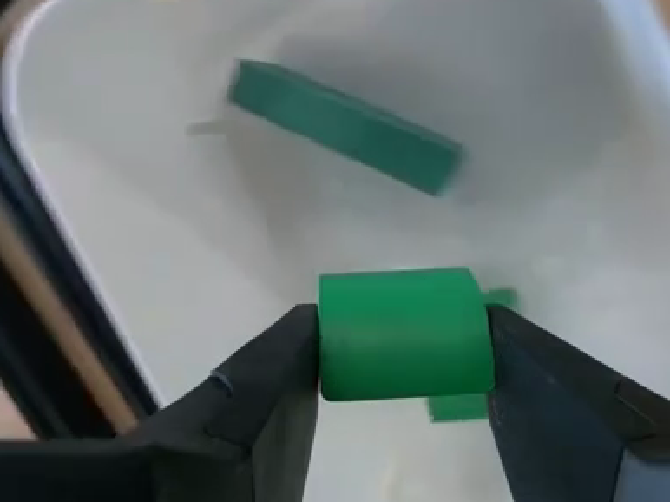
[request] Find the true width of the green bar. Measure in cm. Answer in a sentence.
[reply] The breadth of the green bar is about 1.8 centimetres.
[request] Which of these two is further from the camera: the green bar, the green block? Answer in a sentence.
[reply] Between the green bar and the green block, the one lying at greater depth is the green bar.
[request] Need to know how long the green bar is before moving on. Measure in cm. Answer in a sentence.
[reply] The object referred to as the green bar is roughly 7.3 centimetres long.
